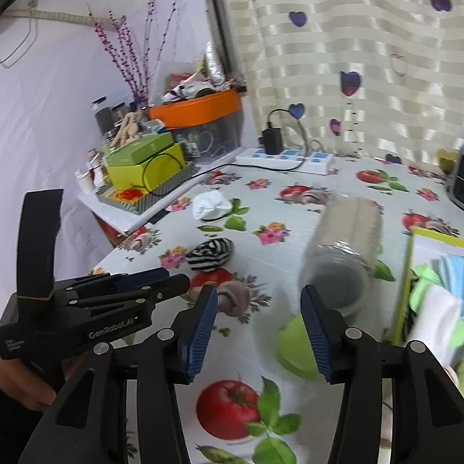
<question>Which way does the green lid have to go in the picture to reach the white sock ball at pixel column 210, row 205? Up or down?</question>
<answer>Up.</answer>
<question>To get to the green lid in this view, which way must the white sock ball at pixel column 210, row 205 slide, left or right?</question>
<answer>Right.</answer>
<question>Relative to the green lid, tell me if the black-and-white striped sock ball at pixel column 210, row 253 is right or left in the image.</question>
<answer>Left.</answer>
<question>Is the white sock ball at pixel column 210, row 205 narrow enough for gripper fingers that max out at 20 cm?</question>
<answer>Yes.</answer>
